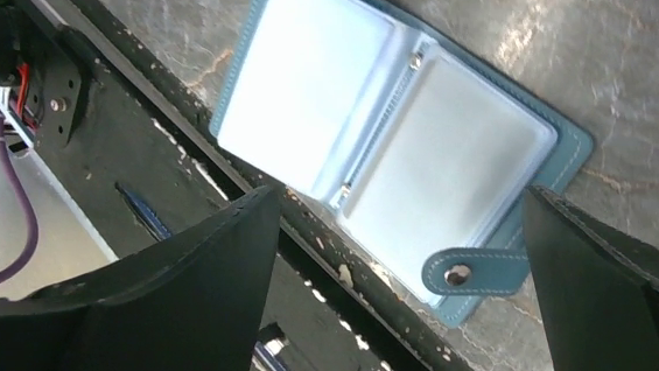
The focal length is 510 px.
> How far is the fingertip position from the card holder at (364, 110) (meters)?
0.078 m
